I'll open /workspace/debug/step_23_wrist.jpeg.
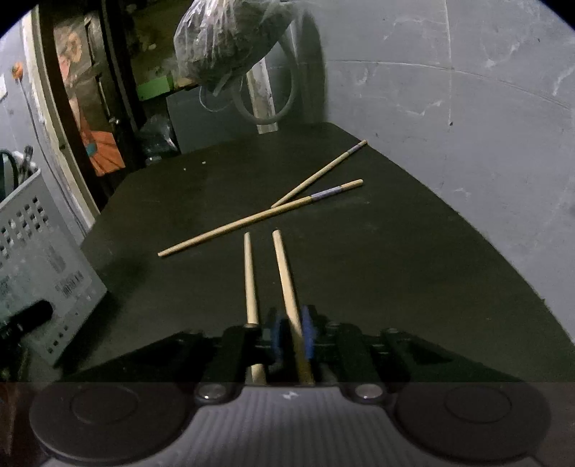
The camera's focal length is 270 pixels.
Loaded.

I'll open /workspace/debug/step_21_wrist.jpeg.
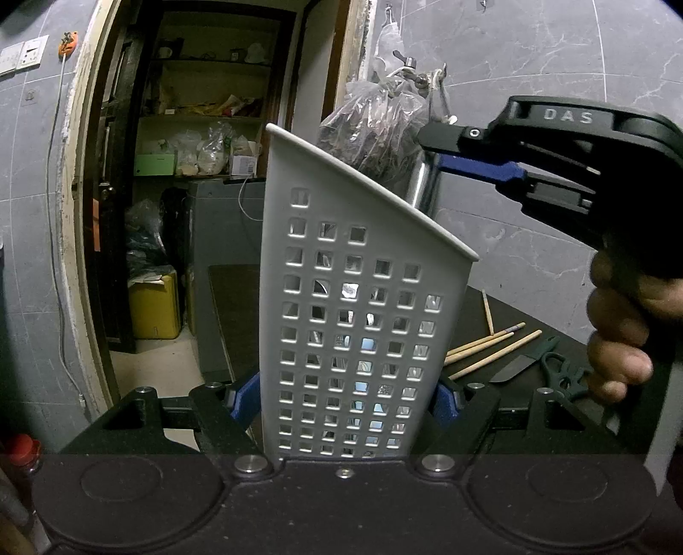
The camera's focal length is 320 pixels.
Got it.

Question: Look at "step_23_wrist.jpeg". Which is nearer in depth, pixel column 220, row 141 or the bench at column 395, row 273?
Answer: bench at column 395, row 273

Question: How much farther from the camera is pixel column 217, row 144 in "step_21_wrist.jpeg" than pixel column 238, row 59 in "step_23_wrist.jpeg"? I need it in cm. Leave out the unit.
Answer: 126.7

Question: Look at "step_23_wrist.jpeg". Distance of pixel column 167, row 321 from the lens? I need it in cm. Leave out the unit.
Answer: 19.0

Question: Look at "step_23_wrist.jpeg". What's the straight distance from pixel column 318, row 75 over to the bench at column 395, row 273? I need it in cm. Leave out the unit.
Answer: 52.9

